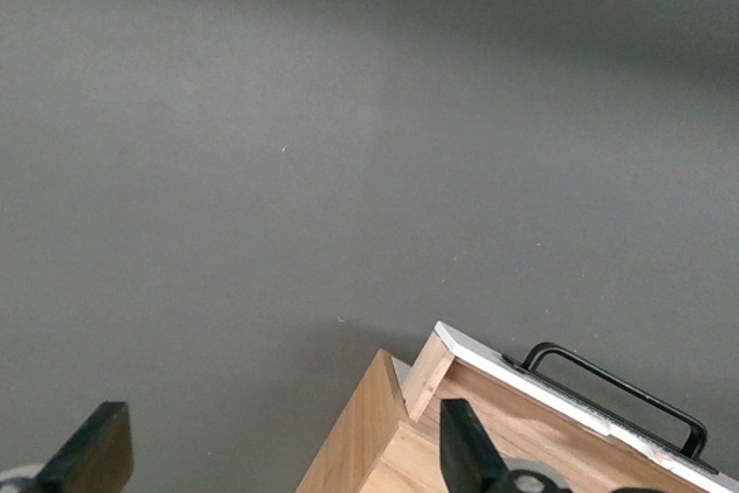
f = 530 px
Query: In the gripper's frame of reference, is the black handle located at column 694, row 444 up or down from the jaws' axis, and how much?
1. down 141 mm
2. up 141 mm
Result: 1. down 141 mm
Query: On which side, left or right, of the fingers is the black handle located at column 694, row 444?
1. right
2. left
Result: 1. right
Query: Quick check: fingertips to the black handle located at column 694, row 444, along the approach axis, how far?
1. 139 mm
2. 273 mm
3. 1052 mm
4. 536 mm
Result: 2. 273 mm
